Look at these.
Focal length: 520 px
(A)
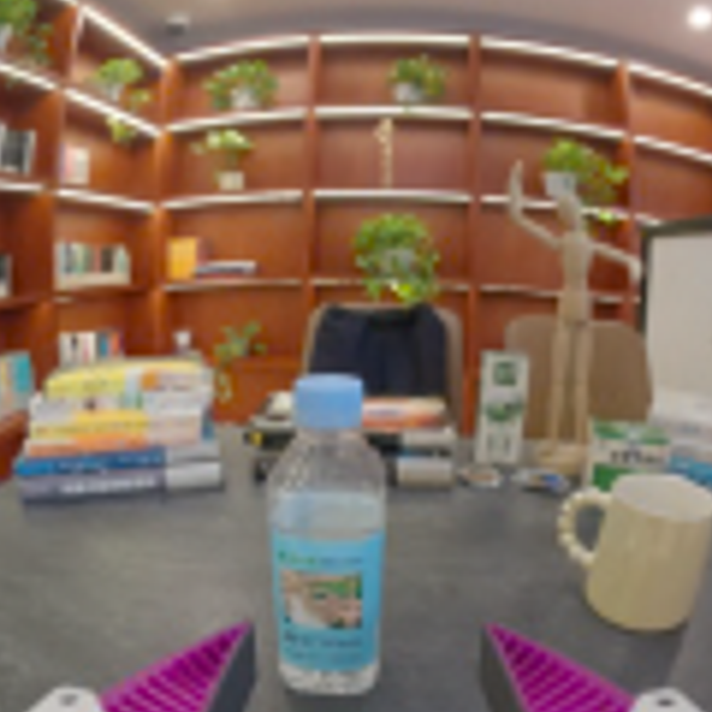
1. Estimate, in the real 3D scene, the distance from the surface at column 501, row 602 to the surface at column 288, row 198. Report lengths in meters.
Approx. 2.49 metres.
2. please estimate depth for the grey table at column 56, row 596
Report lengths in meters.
Approx. 0.30 metres.
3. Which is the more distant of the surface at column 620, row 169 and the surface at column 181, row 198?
The surface at column 181, row 198.
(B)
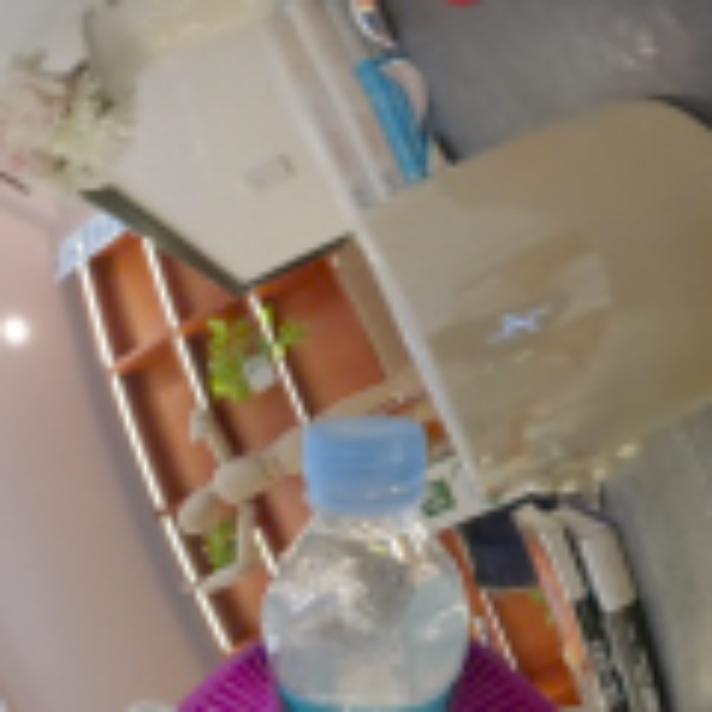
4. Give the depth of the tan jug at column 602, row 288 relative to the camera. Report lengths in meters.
Approx. 0.09 metres.
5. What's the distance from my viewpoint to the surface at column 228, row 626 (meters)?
Approx. 2.40 metres.
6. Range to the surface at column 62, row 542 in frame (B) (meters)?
Approx. 1.85 metres.
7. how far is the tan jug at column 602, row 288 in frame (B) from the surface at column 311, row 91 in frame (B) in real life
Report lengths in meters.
Approx. 0.34 metres.
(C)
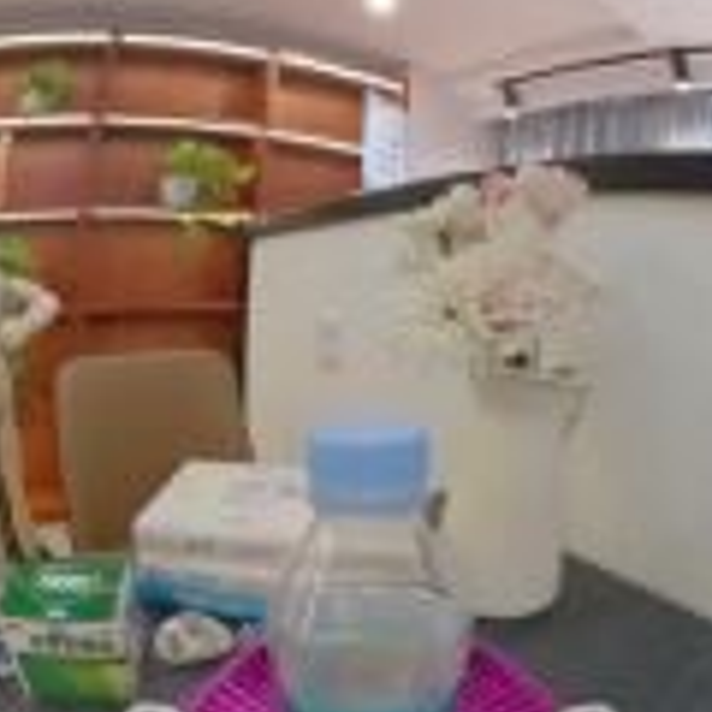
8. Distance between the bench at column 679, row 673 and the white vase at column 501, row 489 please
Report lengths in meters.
Approx. 0.22 metres.
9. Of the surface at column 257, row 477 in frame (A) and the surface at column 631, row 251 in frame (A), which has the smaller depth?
The surface at column 257, row 477 in frame (A).
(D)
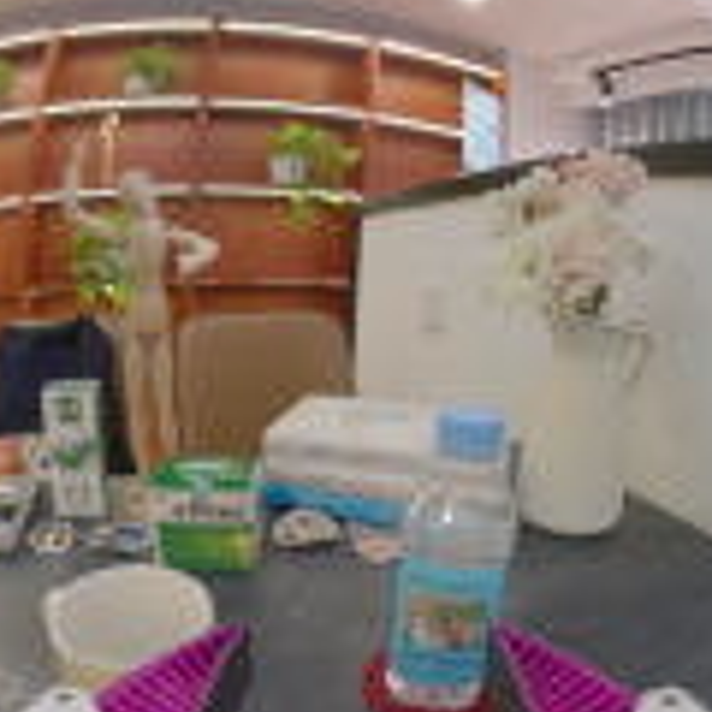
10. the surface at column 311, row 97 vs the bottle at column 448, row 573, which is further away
The surface at column 311, row 97.
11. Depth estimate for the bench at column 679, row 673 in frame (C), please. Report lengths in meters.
Approx. 0.28 metres.
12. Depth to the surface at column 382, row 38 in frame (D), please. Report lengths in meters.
Approx. 2.28 metres.
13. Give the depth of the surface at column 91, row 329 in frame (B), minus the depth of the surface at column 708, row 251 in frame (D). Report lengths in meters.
2.16 metres.
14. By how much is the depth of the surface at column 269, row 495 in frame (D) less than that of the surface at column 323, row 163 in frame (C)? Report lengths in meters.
2.11 metres.
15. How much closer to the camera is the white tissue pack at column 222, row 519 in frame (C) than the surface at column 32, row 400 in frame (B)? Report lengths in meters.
1.68 metres.
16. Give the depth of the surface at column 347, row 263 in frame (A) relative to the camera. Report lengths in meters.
Approx. 2.66 metres.
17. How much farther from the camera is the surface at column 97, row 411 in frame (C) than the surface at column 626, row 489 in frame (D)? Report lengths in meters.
0.32 metres.
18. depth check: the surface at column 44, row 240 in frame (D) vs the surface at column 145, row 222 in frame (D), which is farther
The surface at column 44, row 240 in frame (D).
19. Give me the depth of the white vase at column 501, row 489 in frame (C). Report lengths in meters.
Approx. 0.38 metres.
